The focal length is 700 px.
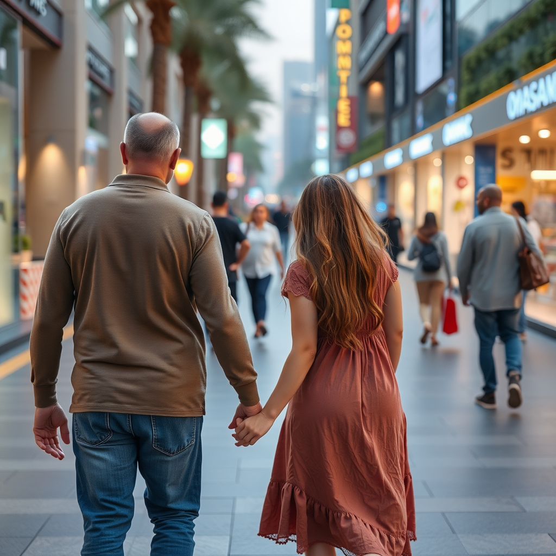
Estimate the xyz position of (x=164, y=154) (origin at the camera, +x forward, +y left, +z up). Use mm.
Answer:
(2396, 387, 422)

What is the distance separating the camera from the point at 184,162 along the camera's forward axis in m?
17.4

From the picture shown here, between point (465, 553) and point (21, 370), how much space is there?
5.79m

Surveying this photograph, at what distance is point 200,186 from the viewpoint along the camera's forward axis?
30.4 m

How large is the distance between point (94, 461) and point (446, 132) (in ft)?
51.6

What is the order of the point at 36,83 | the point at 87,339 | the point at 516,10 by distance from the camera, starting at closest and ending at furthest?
the point at 87,339 < the point at 516,10 < the point at 36,83

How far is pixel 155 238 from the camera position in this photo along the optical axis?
226 cm

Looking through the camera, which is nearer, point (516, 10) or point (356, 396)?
point (356, 396)

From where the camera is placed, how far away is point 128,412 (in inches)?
88.4

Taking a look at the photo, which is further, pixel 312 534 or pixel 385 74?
pixel 385 74

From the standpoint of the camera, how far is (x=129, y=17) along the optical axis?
26.1 meters

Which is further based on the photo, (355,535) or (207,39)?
(207,39)

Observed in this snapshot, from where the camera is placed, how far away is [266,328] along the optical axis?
389 inches

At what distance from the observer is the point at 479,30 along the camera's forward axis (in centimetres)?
1634

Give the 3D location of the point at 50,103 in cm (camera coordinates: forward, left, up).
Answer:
(1752, 569, 435)

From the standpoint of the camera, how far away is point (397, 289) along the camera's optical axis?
8.66 feet

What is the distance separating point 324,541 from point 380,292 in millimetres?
918

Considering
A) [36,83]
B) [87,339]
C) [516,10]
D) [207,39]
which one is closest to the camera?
[87,339]

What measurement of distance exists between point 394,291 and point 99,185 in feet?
70.5

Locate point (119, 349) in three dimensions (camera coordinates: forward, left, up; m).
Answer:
(2.25, 0.51, -0.23)

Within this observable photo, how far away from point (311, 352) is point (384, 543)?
2.36 ft

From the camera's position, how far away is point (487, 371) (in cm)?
598

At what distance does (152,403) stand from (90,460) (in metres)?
0.28
